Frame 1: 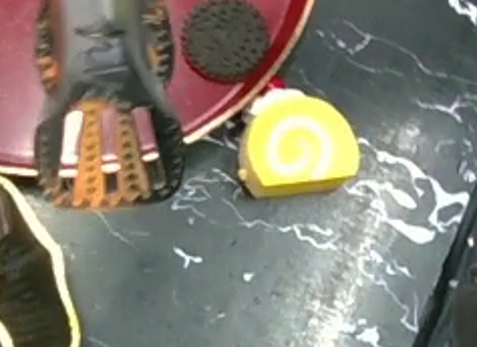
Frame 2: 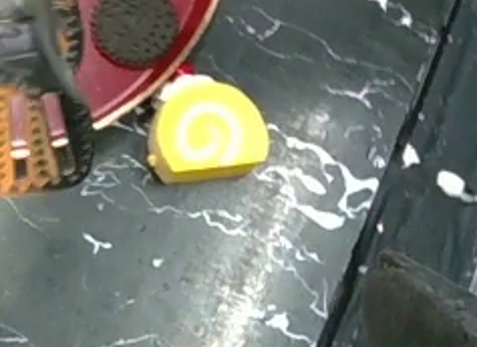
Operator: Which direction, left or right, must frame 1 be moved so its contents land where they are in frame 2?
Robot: left
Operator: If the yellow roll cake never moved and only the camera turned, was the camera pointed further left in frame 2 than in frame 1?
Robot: no
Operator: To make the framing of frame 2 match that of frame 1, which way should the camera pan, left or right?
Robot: left
